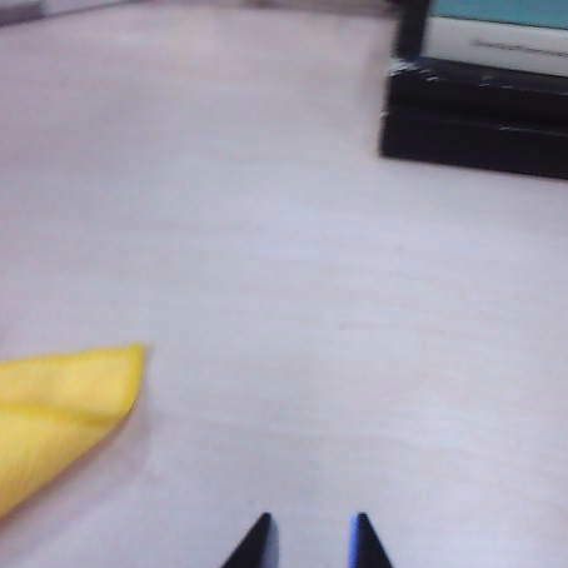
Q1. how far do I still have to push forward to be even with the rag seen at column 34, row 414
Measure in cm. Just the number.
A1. 7.7

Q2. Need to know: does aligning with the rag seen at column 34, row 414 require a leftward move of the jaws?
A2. yes

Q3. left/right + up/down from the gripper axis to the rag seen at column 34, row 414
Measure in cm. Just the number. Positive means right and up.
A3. (-10.3, -5.0)

